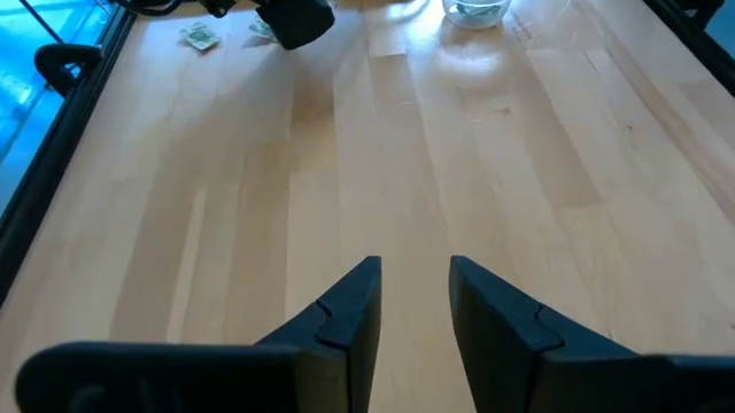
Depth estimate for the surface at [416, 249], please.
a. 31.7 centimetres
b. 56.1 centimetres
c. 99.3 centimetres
a
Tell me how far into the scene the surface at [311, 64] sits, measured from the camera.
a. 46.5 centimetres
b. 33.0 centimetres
a
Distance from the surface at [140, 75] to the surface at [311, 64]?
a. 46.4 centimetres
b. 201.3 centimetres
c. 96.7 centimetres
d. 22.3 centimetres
d
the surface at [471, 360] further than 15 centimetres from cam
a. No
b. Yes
a
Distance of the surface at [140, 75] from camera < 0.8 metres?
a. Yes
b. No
a
